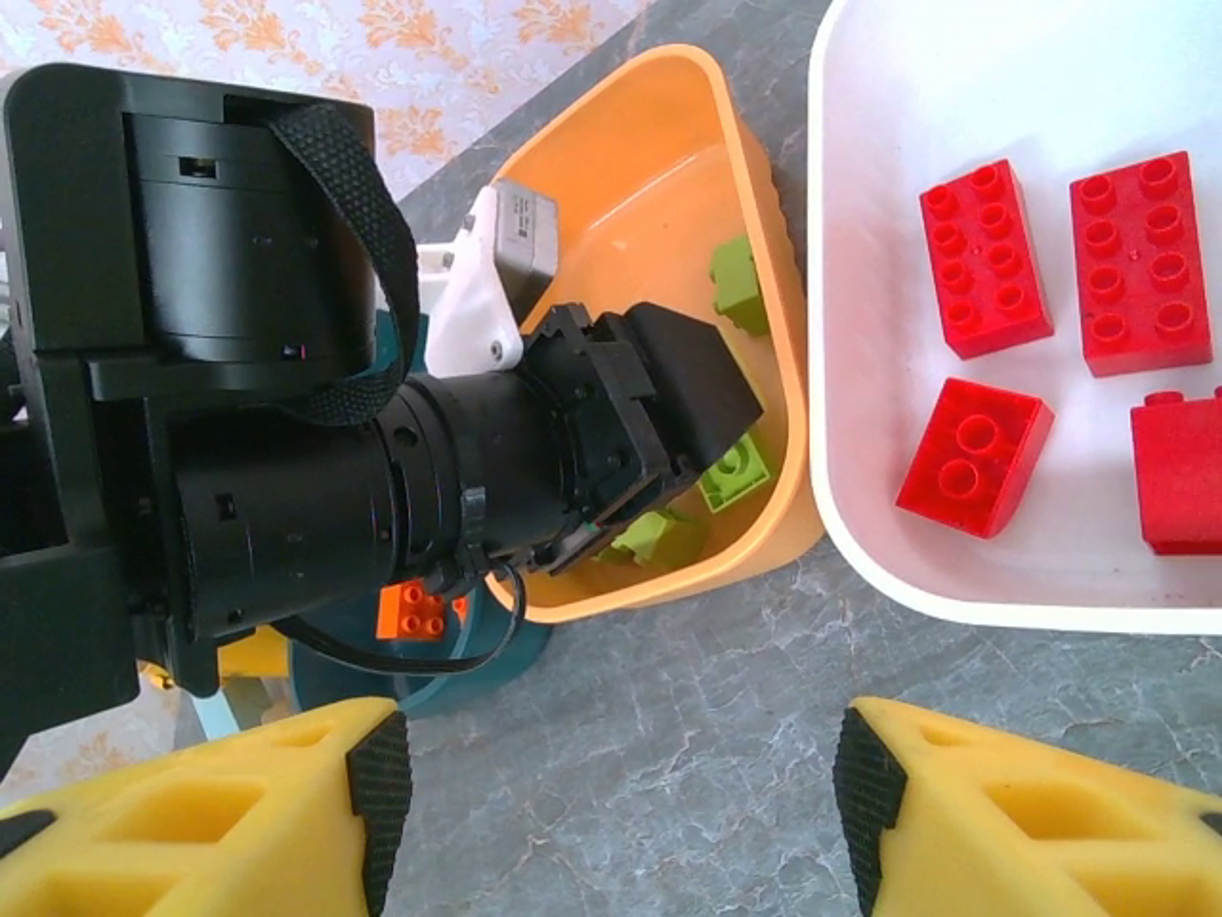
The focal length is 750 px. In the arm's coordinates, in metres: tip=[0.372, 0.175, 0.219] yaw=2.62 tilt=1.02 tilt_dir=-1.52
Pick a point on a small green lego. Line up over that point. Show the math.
Small green lego: at (739, 300)
Spot straight below the gripper: (1039, 722)
Error right in the image: about -0.076 m
Error up in the image: about 0.166 m
Image right, in the arm's axes = (cos(yaw), sin(yaw)) = (cos(2.62), sin(2.62)) = (-0.867, 0.498)
Image up, in the arm's axes = (-sin(yaw), cos(yaw)) = (-0.498, -0.867)
Move = error right * image right + error up * image up = -0.076 * (-0.867, 0.498) + 0.166 * (-0.498, -0.867) = (-0.017, -0.182) m
Target = tip + move = (0.372, 0.175) + (-0.017, -0.182) = (0.355, -0.007) m
Length of the move = sqrt((-0.017)^2 + (-0.182)^2) = 0.183 m
Lined up before moving (within 0.02 m)? 0.183 >= 0.02, so no
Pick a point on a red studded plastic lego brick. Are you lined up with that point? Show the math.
Red studded plastic lego brick: at (1135, 211)
Spot straight below the gripper: (1039, 722)
Error right in the image: about 0.059 m
Error up in the image: about 0.152 m
Image right, in the arm's axes = (cos(yaw), sin(yaw)) = (cos(2.62), sin(2.62)) = (-0.867, 0.498)
Image up, in the arm's axes = (-sin(yaw), cos(yaw)) = (-0.498, -0.867)
Move = error right * image right + error up * image up = 0.059 * (-0.867, 0.498) + 0.152 * (-0.498, -0.867) = (-0.127, -0.102) m
Target = tip + move = (0.372, 0.175) + (-0.127, -0.102) = (0.245, 0.073) m
Length of the move = sqrt((-0.127)^2 + (-0.102)^2) = 0.163 m
Lined up (within 0.02 m)? 0.163 >= 0.02, so no
